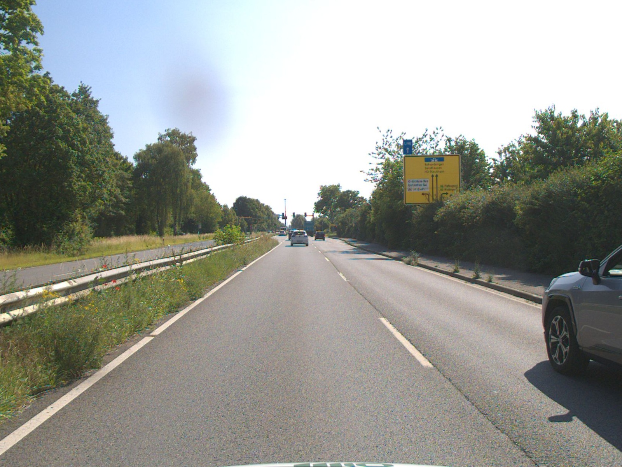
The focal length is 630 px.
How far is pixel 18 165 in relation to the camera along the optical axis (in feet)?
138

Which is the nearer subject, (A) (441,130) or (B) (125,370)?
(B) (125,370)

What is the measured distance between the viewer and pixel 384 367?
716 centimetres

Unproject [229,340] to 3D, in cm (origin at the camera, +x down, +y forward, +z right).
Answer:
(144, 885, -115)

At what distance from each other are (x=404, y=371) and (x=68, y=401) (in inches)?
138

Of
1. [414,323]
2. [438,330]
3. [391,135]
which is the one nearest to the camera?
[438,330]

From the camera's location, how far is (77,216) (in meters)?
46.9

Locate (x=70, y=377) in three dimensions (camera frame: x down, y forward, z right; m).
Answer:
(1.35, 6.21, -2.37)

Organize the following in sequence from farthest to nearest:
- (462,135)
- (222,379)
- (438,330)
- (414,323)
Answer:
(462,135) → (414,323) → (438,330) → (222,379)

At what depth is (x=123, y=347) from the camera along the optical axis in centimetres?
813

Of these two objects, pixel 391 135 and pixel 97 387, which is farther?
pixel 391 135

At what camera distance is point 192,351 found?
25.7 feet

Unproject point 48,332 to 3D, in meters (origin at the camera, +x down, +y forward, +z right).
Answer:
(0.97, 6.44, -2.69)

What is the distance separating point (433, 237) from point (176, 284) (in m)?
27.0

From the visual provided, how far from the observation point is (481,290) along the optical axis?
16.7 meters

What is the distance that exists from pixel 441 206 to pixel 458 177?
224 inches

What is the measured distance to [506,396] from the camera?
19.7 feet

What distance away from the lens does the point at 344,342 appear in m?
8.82

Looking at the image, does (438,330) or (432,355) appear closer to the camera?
(432,355)

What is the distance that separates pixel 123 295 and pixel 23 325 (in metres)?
3.96

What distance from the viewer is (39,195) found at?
1732 inches

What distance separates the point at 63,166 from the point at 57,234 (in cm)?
460

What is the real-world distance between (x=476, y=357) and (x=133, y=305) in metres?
5.12
